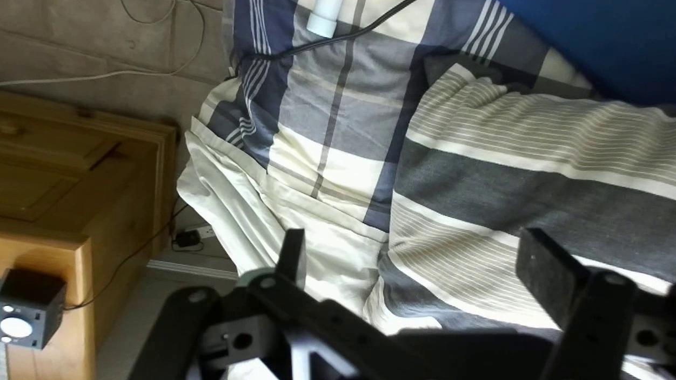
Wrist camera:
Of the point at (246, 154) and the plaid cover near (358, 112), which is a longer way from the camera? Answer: point at (246, 154)
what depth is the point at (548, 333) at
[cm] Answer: 39.8
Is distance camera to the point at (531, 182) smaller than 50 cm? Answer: Yes
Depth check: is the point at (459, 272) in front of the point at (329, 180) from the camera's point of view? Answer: Yes
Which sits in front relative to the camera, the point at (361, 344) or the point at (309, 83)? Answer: point at (361, 344)
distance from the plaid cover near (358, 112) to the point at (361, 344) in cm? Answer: 43.6
